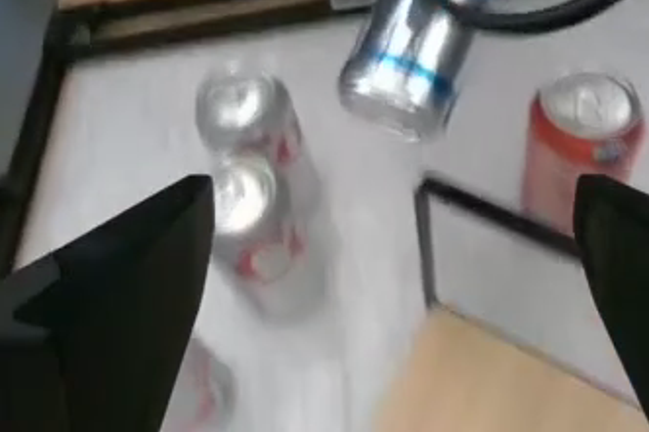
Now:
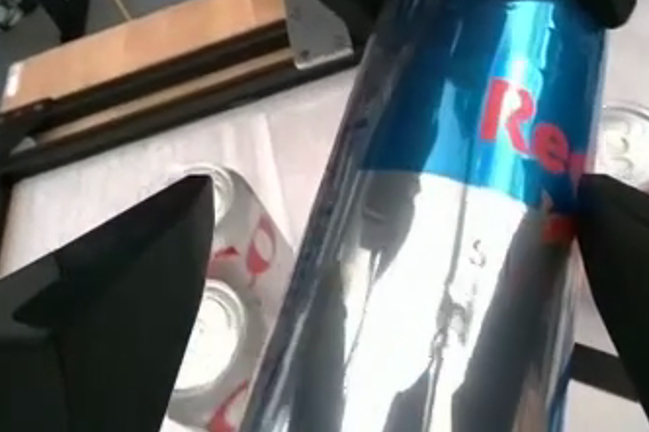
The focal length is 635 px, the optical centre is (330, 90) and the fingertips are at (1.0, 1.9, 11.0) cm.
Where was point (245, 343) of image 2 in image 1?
[273, 209]
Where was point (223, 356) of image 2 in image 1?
[254, 213]
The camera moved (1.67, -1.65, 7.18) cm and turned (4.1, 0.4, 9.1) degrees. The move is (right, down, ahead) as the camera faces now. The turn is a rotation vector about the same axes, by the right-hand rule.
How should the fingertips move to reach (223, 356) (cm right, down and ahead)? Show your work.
In image 1: (254, 213)
Lens distortion: small
With the camera's turn undone = (254, 213) rotated by (-4.1, -0.4, -9.1) degrees = (273, 272)
Parallax in y = 272 - 356 = -84 px
Pixels from centre = 272 - 90 = 182 px
Depth = (focal length · move down - pixels from centre · move ahead) / parallax = (635 · (-1.65) - 182 · 7.18) / (-84) = (-1047.75 - 1306.76) / (-84) = -2354.51 / (-84) = 28.0 cm
Right of the camera = (x - centre x) · depth / focal length = (223 - 330) · 28.0 / 635 = -4.7 cm
Down from the camera = (y - centre y) · depth / focal length = (356 - 90) · 28.0 / 635 = 11.7 cm
Offset = (right, down, depth) - fingertips = (-4.7, 11.7, 28.0) - (1.0, 1.9, 11.0) = (-5.7, 9.8, 17.0) cm
Between the fingers? no
